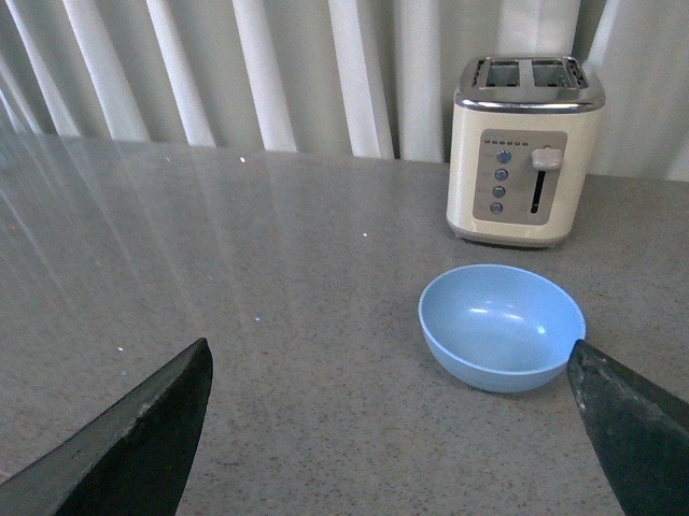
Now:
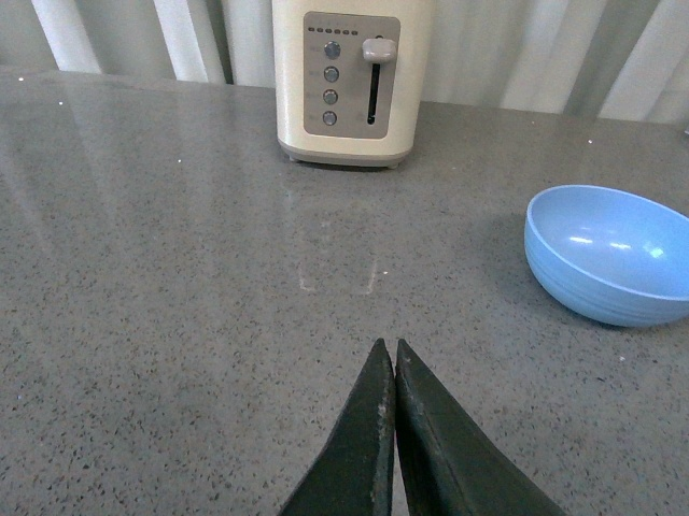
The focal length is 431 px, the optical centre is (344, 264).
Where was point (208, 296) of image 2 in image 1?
[395, 357]
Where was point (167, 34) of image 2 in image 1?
[352, 123]
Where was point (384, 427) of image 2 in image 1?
on the gripper
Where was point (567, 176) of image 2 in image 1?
out of view
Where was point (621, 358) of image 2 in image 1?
out of view
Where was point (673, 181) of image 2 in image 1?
out of view
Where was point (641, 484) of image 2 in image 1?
out of view
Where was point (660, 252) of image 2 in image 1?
out of view
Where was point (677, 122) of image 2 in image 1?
out of view
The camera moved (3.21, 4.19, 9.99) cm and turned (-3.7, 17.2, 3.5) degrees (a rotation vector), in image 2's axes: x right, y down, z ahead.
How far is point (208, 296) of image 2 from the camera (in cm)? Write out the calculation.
Match in image 1: (395, 357)
Lens distortion: small
Corrected for the turn = (395, 357) rotated by (3.7, -17.2, -3.5) degrees = (269, 329)
Parallax in x = 269 - 208 = 61 px
Pixels from centre = 269 - 344 = -75 px
Depth = (focal length * move right - pixels from centre * move ahead) / parallax = (431 * 3.21 - (-75) * 9.99) / 61 = (1383.51 - (-749.25)) / 61 = 2132.76 / 61 = 35.0 cm
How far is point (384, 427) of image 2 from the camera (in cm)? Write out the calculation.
Match in image 1: it moves with the camera, so can't triangulate
Estimated depth ≈ 7.0 cm
